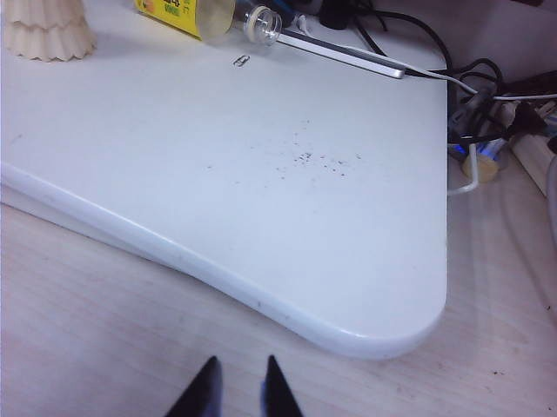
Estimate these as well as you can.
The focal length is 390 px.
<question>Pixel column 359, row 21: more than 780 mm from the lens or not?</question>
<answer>No.</answer>
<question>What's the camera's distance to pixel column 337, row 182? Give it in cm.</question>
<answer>Somewhere near 25.7 cm.</answer>
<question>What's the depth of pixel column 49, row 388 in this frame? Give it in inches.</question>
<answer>Close to 7.4 in.</answer>
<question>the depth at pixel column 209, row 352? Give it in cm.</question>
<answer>Roughly 21.5 cm.</answer>
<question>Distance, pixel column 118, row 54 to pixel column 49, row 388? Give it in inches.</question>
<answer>Close to 10.4 in.</answer>
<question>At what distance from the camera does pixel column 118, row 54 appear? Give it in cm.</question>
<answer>It's roughly 33.7 cm from the lens.</answer>
